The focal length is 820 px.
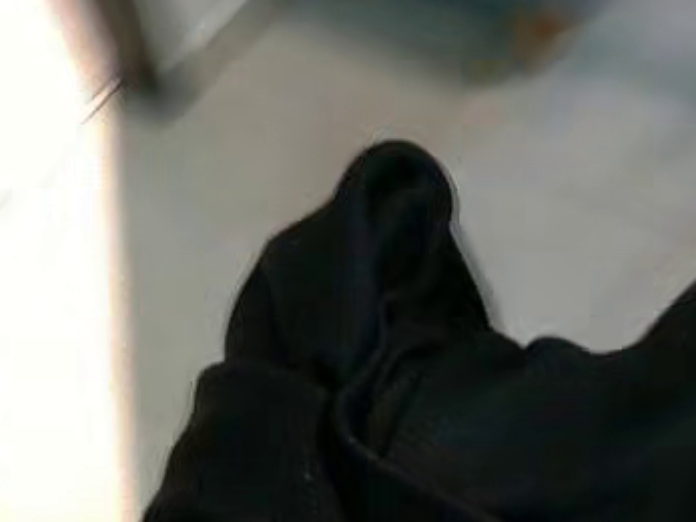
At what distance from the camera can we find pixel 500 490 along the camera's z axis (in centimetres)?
8.1

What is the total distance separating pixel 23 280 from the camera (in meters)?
1.084

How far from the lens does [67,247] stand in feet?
3.636

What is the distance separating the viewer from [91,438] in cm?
97.0

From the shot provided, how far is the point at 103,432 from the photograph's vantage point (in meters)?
0.975

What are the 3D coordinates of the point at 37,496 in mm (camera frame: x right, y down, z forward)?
(-368, 280, 935)

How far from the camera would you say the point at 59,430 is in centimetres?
97.7

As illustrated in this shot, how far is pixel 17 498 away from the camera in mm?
934

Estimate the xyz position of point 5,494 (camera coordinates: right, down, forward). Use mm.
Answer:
(-409, 279, 936)

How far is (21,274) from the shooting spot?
3.576 ft

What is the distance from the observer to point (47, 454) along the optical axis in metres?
0.961
